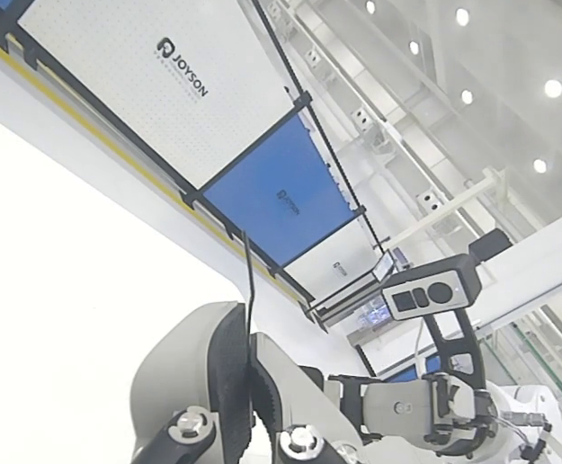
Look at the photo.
| depth of pixel (213, 197) | 276.2 cm. |
| depth offset pixel (296, 42) relative to pixel (404, 300) | 593.0 cm. |
| true distance pixel (429, 31) to pixel (404, 300) | 589.4 cm. |
| 3D distance between pixel (296, 42) and pixel (213, 197) | 420.1 cm. |
| pixel (520, 452) distance from viewpoint | 31.5 cm. |
| measured depth of pixel (240, 397) | 11.6 cm. |
| pixel (429, 31) z distance from camera | 552.3 cm. |
